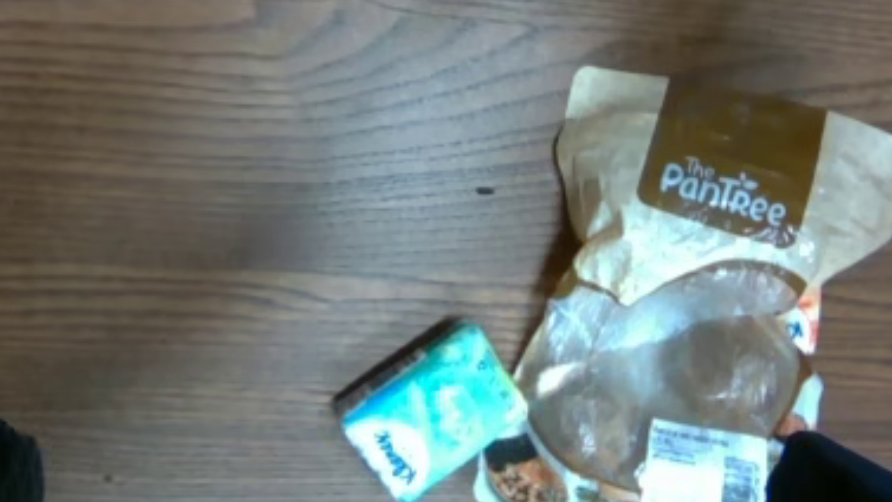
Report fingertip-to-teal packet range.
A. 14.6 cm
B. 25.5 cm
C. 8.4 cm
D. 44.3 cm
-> B
